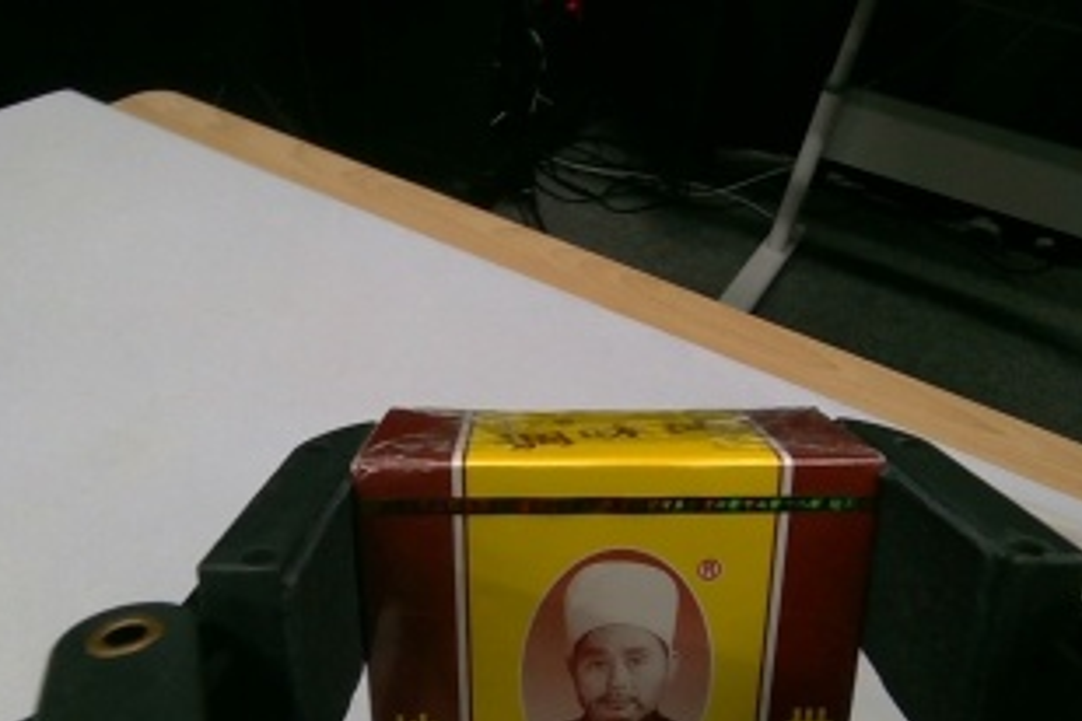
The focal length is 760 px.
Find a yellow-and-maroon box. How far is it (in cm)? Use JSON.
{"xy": [618, 554], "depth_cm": 8.6}
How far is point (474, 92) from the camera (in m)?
1.52
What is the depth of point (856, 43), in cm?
142.7
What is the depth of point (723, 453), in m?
0.09
